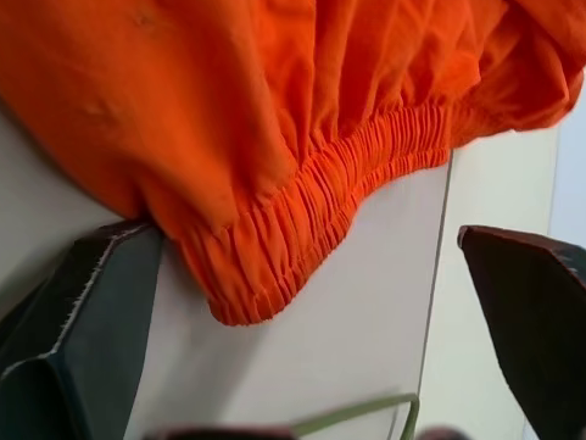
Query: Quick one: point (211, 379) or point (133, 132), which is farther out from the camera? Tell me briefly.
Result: Point (211, 379).
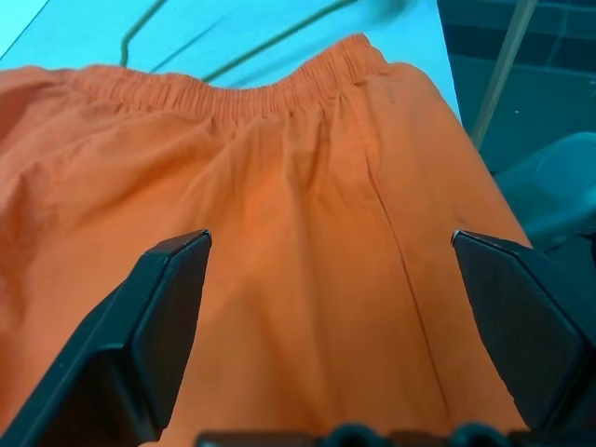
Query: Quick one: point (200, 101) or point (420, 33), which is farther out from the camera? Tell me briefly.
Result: Point (420, 33).
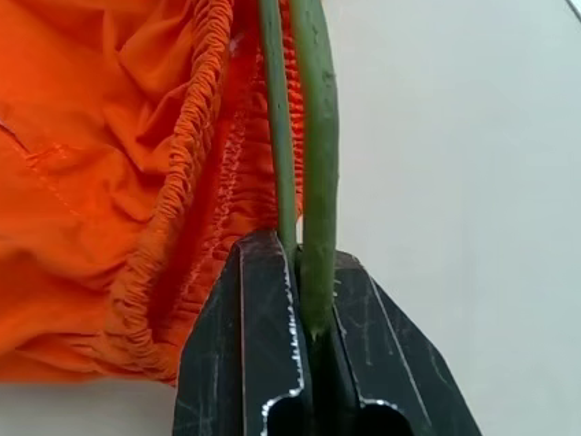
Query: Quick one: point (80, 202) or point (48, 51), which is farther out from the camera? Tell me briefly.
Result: Point (48, 51).
